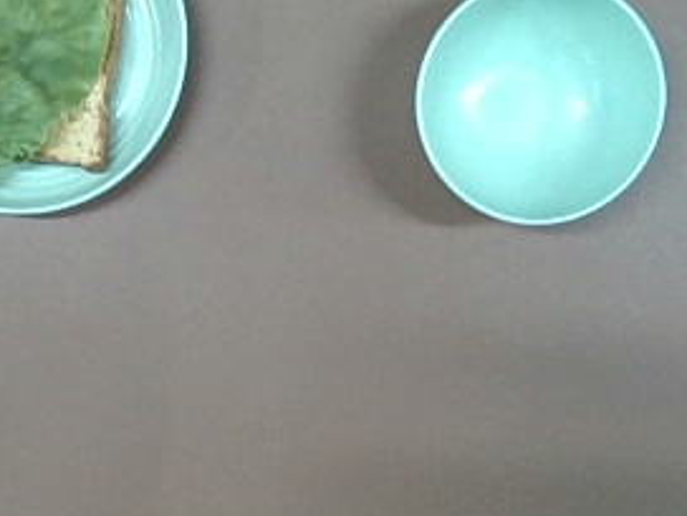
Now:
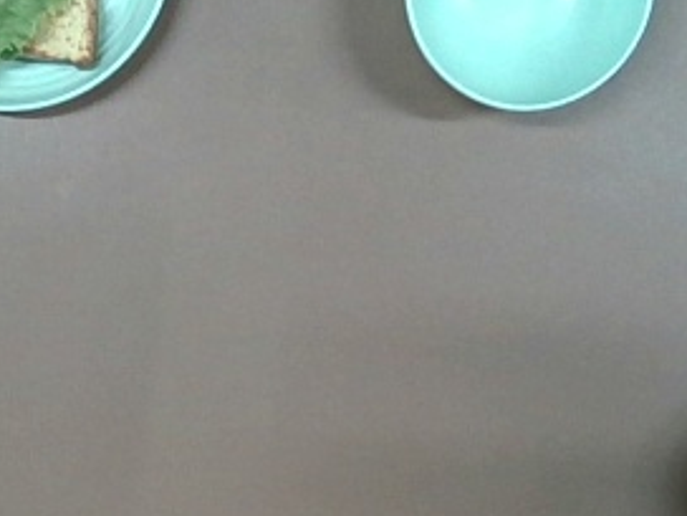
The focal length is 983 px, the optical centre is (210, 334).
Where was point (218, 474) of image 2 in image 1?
out of view
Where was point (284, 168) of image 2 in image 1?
[293, 271]
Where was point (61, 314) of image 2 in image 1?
[68, 414]
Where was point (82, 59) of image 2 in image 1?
[92, 163]
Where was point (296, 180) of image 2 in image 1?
[305, 284]
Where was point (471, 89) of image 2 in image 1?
[481, 203]
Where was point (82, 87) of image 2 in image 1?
[92, 190]
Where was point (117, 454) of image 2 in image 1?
out of view
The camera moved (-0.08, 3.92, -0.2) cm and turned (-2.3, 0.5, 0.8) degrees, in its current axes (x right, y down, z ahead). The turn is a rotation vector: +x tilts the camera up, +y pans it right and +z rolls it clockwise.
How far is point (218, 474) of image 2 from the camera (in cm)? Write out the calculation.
In image 1: out of view, so can't triangulate
Depth ≈ 63.2 cm
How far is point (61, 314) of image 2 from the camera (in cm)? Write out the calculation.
In image 1: (68, 414)
Lens distortion: small
Without the rotation = (68, 414) rotated by (2.3, -0.5, -0.8) degrees = (60, 376)
Disparity in y = 376 - 314 = 62 px
Pixels from centre = 376 - 334 = 42 px
Depth = (focal length * move down - pixels from centre * move ahead) / disparity = (983 * 3.92 - 42 * (-0.2)) / 62 = (3853.36 - (-8.4)) / 62 = 3861.76 / 62 = 62.3 cm
